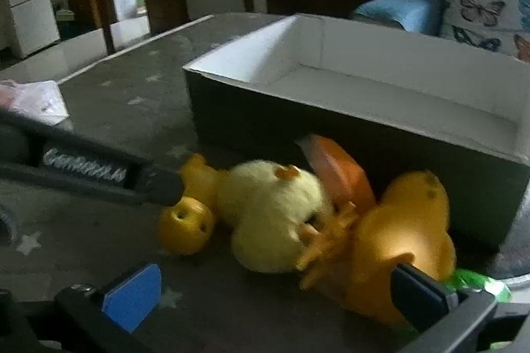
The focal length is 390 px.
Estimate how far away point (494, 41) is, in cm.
128.7
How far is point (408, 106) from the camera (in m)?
0.365
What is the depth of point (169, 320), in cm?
19.8
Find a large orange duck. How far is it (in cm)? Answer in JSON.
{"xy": [401, 233], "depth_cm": 16.6}
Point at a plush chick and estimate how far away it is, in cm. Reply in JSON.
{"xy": [275, 213], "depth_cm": 18.6}
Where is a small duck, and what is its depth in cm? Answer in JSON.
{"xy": [190, 213], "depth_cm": 21.7}
